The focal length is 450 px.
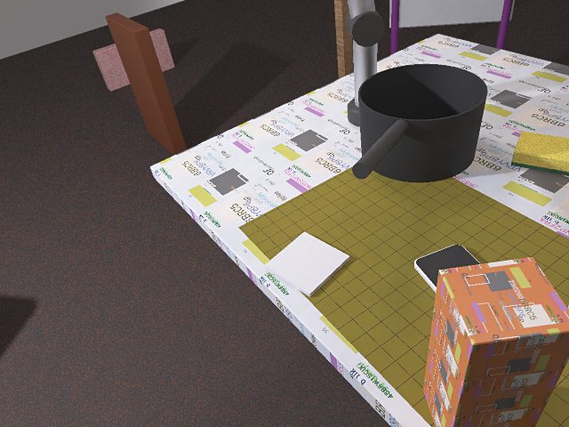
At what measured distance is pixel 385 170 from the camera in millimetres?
747

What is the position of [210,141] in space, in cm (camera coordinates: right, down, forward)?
(-15.1, -14.6, 92.1)

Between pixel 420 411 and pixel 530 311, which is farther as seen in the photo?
pixel 420 411

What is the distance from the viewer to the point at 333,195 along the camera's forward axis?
73.7 centimetres

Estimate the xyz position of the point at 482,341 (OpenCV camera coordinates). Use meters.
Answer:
(0.132, 0.085, 0.301)

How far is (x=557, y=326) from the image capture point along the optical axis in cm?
30.2

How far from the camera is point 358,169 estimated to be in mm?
550

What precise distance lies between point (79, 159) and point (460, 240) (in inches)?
88.28

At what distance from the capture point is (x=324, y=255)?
2.064ft

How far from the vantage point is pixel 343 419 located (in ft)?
3.869

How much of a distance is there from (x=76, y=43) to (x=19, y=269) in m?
2.882

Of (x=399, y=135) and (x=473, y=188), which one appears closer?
(x=399, y=135)

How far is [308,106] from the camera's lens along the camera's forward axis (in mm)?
982

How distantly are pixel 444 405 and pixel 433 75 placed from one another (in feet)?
1.954

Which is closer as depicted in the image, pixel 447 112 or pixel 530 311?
pixel 530 311

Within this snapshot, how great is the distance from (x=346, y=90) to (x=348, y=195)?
0.378 metres

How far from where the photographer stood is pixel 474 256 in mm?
600
